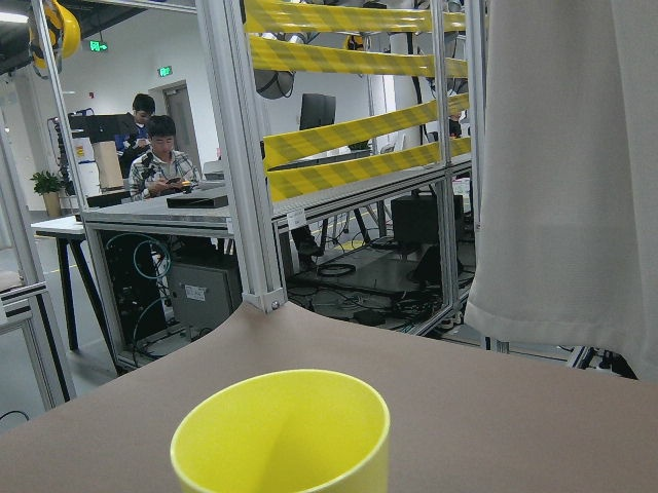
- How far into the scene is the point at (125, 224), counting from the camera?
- Roughly 1927 mm.
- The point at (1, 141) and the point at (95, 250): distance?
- Roughly 1399 mm.
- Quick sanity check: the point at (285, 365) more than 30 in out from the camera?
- No.
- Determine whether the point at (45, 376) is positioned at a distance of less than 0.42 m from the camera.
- No.
